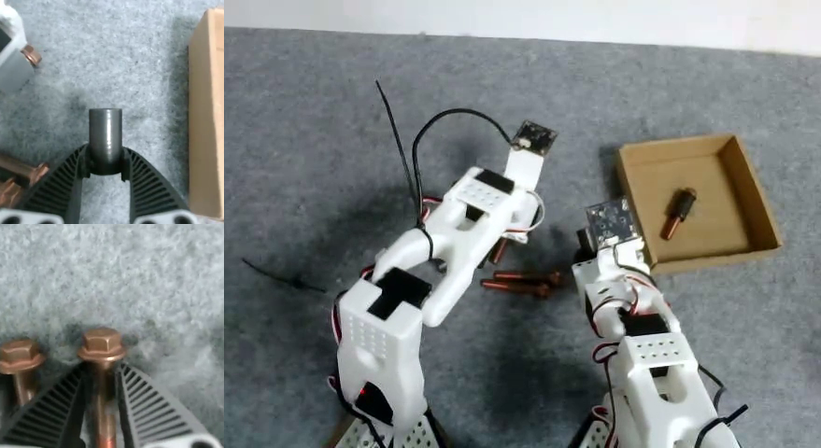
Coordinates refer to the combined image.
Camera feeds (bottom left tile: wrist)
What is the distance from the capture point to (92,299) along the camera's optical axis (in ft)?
0.36

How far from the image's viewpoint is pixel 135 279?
106 millimetres

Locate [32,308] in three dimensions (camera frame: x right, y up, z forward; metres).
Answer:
(-0.033, 0.011, 0.110)

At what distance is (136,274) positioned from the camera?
0.346ft

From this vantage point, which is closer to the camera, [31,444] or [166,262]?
[31,444]

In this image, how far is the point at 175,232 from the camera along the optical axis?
0.332 ft

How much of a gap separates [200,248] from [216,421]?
7.4cm

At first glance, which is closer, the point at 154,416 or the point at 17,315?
the point at 154,416

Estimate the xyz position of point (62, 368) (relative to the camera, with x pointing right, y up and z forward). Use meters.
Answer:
(-0.021, -0.014, 0.116)

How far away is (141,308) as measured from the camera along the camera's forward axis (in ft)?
0.36

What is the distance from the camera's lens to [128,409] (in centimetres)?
9.3

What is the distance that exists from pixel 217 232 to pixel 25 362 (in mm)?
88

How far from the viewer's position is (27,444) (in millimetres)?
82

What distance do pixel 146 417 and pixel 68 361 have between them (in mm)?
43

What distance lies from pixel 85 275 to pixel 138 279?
0.84 inches

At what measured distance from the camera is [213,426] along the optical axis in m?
0.12

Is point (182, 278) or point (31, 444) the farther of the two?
point (182, 278)

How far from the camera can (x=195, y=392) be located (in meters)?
0.12

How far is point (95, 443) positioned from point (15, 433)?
4.7 cm

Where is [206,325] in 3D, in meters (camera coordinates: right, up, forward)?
(0.038, 0.004, 0.109)
